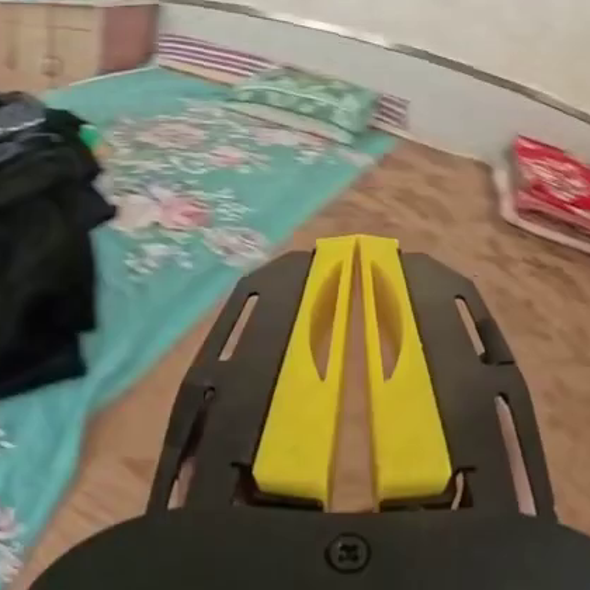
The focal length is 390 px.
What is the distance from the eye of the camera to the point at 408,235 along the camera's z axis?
4.085ft

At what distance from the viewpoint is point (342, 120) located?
66.35 inches

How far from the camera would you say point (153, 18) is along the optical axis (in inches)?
87.47

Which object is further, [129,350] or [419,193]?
[419,193]

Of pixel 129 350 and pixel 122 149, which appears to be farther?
pixel 122 149

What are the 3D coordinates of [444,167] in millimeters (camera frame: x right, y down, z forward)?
(723, -610, 1738)

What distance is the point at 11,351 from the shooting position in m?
0.620

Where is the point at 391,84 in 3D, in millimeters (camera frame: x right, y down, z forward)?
(514, -1148, 1905)

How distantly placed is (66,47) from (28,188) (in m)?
1.878

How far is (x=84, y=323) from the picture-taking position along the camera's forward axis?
774 mm

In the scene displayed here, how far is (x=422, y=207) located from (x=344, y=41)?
1.194 m

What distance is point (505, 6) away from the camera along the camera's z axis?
1427 mm

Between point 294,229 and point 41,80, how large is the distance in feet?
7.960

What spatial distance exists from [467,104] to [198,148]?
4.629 ft

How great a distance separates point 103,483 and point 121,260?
54.9cm

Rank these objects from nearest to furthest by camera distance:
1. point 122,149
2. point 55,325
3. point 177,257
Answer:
point 55,325
point 177,257
point 122,149

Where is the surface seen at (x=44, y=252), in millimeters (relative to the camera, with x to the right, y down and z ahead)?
(-530, -75, 738)

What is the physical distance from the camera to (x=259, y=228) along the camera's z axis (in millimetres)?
1147

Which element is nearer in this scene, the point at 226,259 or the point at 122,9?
the point at 226,259

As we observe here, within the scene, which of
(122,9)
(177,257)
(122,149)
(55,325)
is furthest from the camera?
(122,9)

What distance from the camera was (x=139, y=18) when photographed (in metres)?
2.104

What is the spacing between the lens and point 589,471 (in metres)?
0.695

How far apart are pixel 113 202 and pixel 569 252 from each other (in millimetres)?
1725
